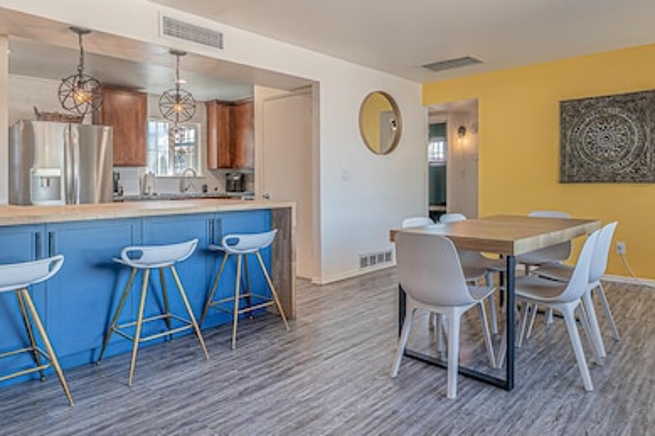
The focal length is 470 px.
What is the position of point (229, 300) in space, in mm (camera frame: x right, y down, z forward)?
(-665, 567, 3436)

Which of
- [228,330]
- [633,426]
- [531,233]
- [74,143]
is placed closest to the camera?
[633,426]

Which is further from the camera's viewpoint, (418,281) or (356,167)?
(356,167)

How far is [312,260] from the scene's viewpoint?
16.6 ft

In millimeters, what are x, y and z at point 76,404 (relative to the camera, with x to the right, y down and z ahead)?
(-1183, 883, 2462)

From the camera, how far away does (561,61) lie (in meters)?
4.75

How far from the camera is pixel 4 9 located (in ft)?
9.33

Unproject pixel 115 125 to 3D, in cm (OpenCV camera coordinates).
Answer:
(-266, -120, 619)

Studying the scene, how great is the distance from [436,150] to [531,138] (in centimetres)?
404

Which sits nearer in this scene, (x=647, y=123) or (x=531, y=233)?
(x=531, y=233)

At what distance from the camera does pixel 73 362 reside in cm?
293

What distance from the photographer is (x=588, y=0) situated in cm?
311

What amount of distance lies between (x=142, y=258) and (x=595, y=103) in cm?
438

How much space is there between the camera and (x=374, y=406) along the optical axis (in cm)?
230

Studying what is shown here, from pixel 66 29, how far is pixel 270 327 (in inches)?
96.9

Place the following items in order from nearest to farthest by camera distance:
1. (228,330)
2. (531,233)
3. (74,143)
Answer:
(531,233)
(228,330)
(74,143)

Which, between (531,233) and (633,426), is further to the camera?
(531,233)

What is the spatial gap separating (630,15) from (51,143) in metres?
5.39

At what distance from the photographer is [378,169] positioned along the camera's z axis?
18.1 feet

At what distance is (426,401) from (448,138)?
21.8ft

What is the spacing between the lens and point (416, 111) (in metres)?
6.06

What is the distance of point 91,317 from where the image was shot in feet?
9.68

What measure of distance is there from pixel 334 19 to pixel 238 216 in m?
1.75
